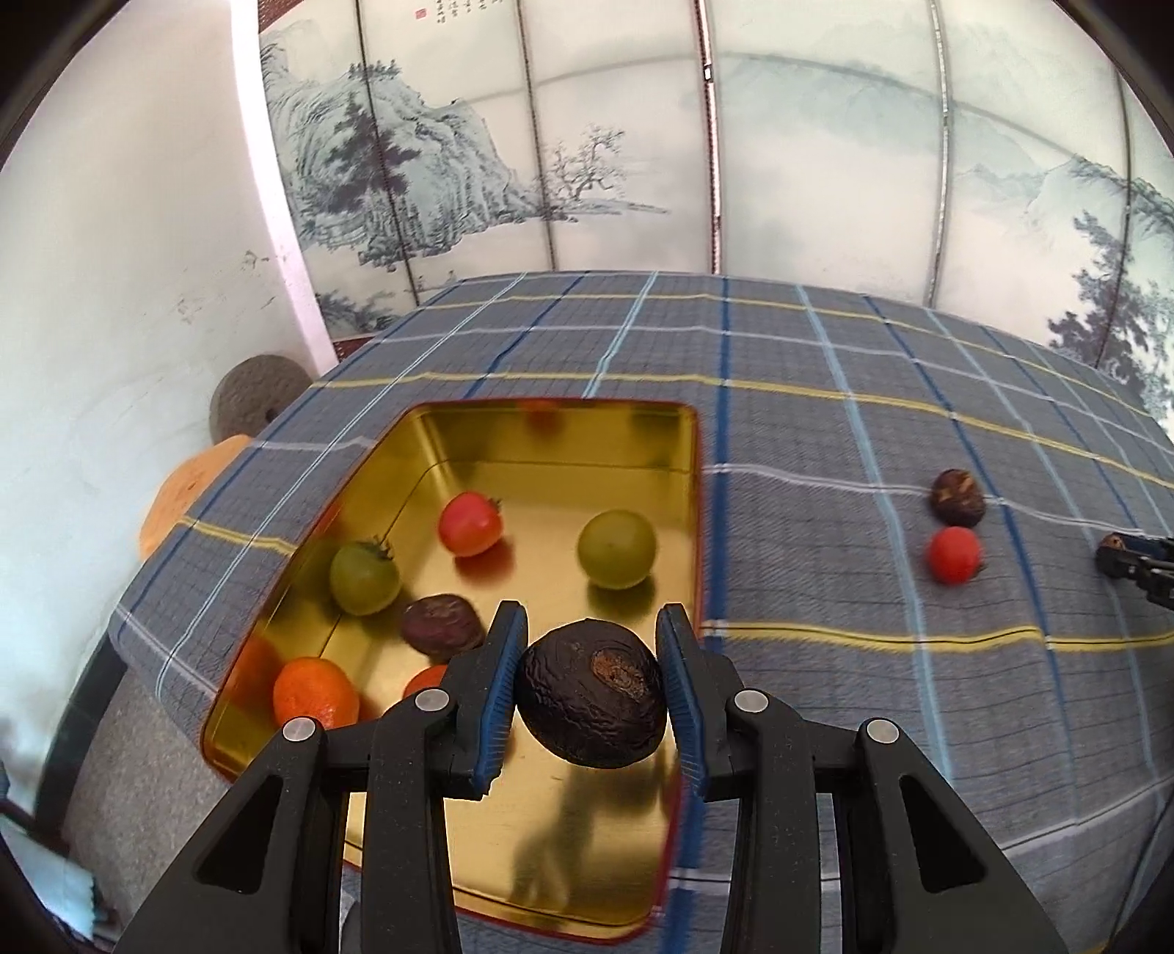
Question: hey which is further back, the small orange fruit at pixel (312,687) or the dark brown round fruit at pixel (588,693)
Answer: the small orange fruit

Question: I need the width of the red tomato at pixel (470,521).
Answer: 0.033 m

Question: Depth reading at the red tomato at pixel (470,521)?
Answer: 0.218 m

Question: Estimate the distance that separates the dark brown round fruit at pixel (588,693) and the red tomato at pixel (470,521).
Answer: 0.143 m

